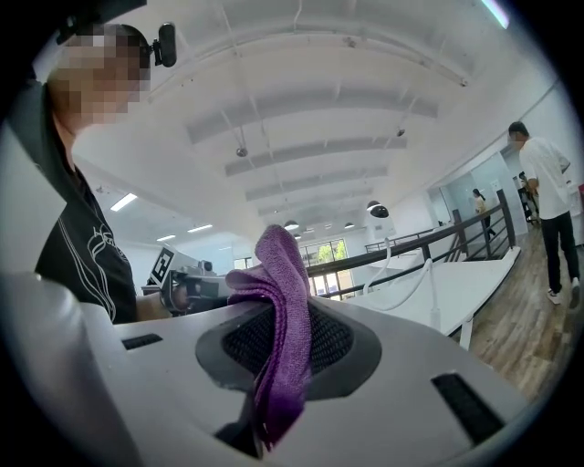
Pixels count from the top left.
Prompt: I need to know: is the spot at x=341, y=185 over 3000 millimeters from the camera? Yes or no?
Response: yes

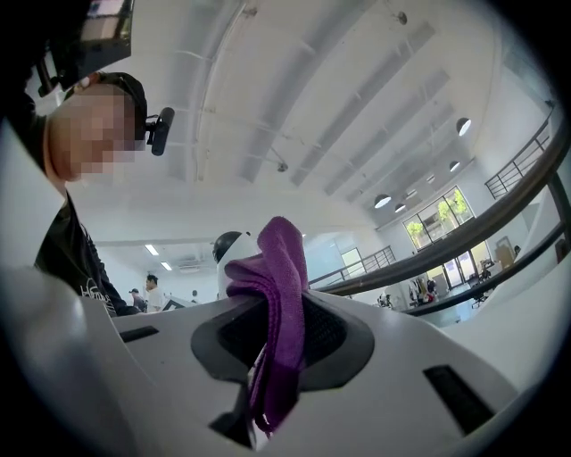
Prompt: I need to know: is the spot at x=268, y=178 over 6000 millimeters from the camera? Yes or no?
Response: no

